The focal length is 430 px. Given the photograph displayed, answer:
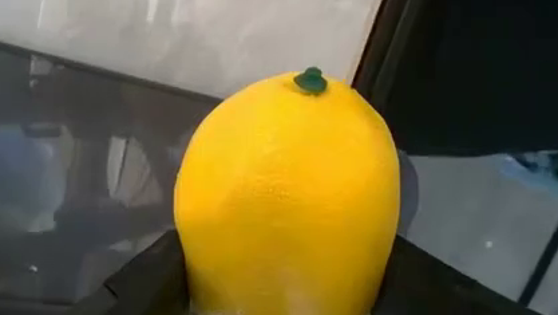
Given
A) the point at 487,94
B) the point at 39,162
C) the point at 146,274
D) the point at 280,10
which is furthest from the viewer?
the point at 487,94

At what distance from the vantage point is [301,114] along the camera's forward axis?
0.084m

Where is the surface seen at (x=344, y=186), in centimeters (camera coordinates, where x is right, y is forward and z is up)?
(1.2, 8.3, -0.6)

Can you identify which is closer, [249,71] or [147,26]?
[147,26]

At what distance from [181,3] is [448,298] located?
0.165 m

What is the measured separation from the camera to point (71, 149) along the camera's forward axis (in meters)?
0.189

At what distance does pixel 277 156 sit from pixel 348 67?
160mm

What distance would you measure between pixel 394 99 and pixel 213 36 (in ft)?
0.347

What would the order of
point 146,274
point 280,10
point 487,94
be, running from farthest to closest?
point 487,94 → point 280,10 → point 146,274

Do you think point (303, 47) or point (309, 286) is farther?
point (303, 47)

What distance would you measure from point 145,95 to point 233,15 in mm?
55

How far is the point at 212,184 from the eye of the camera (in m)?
0.084

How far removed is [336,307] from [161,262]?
37 mm

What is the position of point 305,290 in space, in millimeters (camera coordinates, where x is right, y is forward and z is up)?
(5, 86, -26)

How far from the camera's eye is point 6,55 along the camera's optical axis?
16.9 centimetres

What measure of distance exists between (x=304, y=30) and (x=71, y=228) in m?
0.148

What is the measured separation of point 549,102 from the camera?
28.8cm

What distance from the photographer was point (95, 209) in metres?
0.201

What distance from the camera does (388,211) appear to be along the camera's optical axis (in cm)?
8.9

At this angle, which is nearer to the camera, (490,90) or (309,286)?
(309,286)

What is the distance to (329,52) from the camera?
22.4cm

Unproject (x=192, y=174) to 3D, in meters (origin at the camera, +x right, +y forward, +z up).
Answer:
(-0.018, 0.089, -0.004)

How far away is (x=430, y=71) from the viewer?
24.9cm
